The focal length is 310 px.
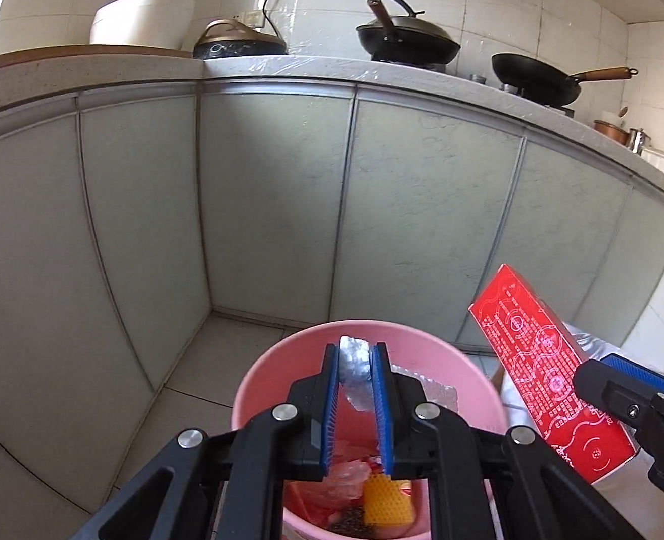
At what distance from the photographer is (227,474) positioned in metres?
0.07

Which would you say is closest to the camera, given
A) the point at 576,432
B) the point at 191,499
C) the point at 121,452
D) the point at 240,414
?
the point at 191,499

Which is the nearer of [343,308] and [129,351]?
[129,351]

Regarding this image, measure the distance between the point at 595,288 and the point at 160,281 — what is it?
122.8cm

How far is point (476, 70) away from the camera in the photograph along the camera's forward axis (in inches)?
36.77

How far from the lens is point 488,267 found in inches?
29.37

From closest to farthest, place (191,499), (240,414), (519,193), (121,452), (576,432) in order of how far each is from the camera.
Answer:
(191,499) → (576,432) → (240,414) → (121,452) → (519,193)

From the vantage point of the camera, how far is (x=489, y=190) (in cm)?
64.5

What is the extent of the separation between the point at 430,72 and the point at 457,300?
0.59 m

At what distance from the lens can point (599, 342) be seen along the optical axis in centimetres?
29.1

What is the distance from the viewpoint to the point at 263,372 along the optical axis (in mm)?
256

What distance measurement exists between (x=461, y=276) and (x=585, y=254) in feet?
1.31

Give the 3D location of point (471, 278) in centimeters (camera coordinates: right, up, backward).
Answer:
(37.1, -2.1, -76.8)

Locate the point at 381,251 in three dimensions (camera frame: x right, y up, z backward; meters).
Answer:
(0.124, 0.046, -0.769)

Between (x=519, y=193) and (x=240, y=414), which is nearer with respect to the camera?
(x=240, y=414)

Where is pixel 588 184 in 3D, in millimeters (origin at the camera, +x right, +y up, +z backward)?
(655, 229, -573)

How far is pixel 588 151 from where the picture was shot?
0.53 metres

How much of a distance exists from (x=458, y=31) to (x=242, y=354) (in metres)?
1.38

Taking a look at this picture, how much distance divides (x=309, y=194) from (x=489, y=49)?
968 millimetres

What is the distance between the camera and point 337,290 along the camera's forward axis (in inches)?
33.45

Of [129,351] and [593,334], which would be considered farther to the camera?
[593,334]

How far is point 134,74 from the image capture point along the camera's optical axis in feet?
1.24

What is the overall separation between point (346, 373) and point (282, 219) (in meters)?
0.68
